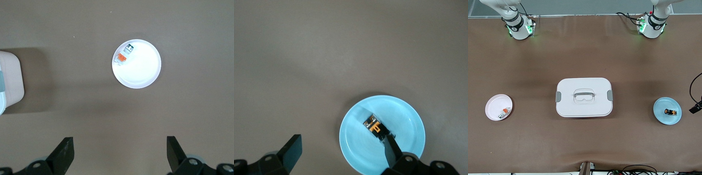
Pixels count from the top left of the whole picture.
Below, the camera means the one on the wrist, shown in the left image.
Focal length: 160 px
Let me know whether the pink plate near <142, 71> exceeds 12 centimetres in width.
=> yes
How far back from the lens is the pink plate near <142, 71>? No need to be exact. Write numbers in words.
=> sixty-one centimetres
